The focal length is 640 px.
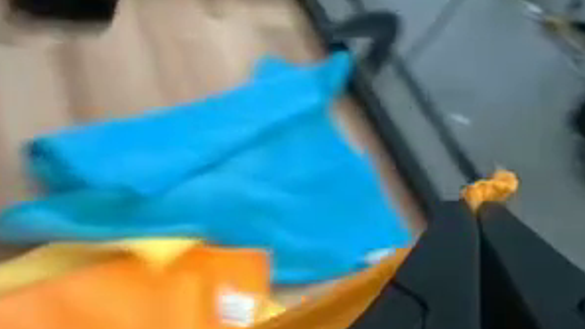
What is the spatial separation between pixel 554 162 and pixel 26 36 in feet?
6.475

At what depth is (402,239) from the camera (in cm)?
51.7

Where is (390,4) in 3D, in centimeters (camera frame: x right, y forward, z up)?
(40.7, 259.8, 66.0)

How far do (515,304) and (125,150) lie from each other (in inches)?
16.69

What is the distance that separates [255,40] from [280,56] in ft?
0.099

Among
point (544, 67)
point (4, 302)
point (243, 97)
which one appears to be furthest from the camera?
point (544, 67)

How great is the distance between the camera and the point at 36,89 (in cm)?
51.9

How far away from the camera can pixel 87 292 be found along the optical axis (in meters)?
0.384

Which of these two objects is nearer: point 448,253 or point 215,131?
point 448,253

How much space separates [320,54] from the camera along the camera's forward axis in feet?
2.170

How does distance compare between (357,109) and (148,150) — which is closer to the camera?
(148,150)

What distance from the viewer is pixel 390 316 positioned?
6.8 cm

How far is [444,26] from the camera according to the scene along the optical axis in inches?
102.93

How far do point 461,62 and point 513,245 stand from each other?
8.185 ft

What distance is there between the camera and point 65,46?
560mm

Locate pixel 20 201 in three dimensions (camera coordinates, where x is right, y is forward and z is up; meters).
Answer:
(-0.167, 0.448, -0.022)

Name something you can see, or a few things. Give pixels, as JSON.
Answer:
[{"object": "orange towel", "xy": [487, 188]}]

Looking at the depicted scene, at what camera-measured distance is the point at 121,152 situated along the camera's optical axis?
471 millimetres
